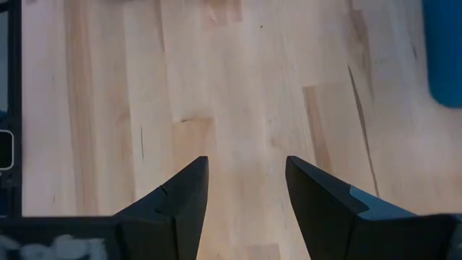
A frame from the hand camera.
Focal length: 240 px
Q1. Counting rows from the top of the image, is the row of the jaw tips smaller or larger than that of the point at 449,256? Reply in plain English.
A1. The row number is smaller for the jaw tips.

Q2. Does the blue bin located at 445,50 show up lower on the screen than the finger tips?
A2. No.

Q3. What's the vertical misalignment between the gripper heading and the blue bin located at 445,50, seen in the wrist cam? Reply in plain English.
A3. According to the wrist camera, the blue bin located at 445,50 sits relative to the claw's center line at 50 mm up.

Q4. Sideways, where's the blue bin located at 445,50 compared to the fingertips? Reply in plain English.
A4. In the left-right direction, the blue bin located at 445,50 is displaced from the claw by 158 mm to the right.

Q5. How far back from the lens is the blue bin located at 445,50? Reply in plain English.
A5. By my estimate, the blue bin located at 445,50 is 183 mm from the camera.

